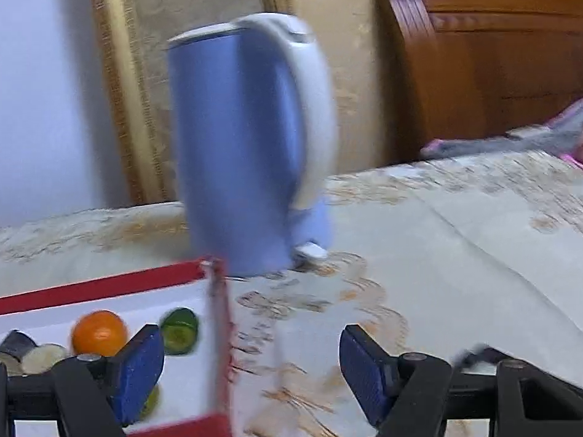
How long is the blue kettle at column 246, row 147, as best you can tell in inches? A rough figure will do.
9 inches

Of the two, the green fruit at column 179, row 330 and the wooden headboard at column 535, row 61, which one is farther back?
The wooden headboard

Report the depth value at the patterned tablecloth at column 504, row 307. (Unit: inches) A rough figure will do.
12 inches

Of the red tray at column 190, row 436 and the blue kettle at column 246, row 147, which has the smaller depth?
The red tray

